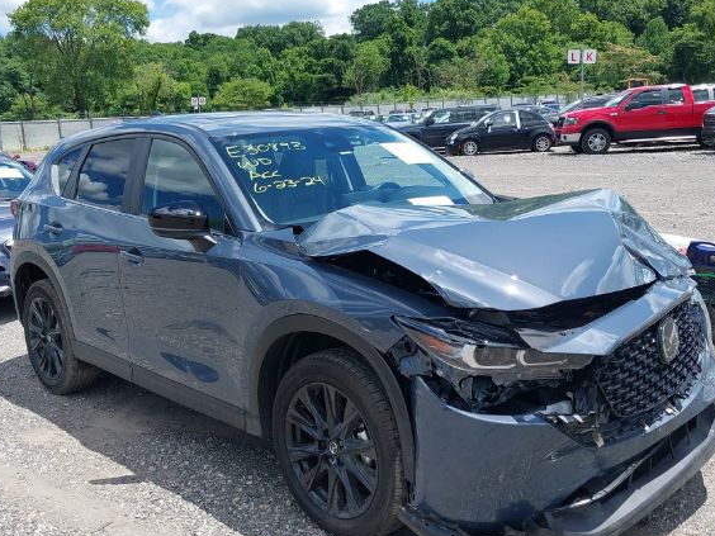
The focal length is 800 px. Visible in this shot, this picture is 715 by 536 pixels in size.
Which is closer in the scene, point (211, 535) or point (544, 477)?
point (544, 477)

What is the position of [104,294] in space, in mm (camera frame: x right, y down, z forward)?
(-1503, 158, 4713)

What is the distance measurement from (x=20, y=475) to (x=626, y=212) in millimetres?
3474

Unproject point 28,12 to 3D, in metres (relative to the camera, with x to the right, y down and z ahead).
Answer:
(-32.04, -24.94, 76.86)

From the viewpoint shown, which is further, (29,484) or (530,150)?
(530,150)

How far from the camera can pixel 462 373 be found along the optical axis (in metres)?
2.85

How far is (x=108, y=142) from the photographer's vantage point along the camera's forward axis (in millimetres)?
5040

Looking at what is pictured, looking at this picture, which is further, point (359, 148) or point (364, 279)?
point (359, 148)

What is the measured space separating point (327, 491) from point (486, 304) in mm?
1197

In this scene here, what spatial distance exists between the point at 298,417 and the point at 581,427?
124 cm

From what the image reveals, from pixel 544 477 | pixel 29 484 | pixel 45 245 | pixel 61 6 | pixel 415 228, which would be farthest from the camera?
pixel 61 6

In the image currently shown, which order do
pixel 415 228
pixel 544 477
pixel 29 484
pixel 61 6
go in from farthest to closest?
pixel 61 6 → pixel 29 484 → pixel 415 228 → pixel 544 477

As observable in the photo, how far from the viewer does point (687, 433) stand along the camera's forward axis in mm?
3379

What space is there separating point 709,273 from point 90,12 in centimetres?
8314

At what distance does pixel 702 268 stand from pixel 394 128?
220 centimetres

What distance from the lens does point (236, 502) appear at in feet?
12.9

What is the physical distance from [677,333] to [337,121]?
2436mm

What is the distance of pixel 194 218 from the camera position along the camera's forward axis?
374 cm

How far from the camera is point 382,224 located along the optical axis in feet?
11.4

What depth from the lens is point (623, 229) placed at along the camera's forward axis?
3.55m

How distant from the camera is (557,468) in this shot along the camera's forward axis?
285 cm

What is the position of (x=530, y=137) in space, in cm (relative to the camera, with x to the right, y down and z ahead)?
(598, -452, 2780)

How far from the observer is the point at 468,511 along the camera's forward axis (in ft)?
9.55
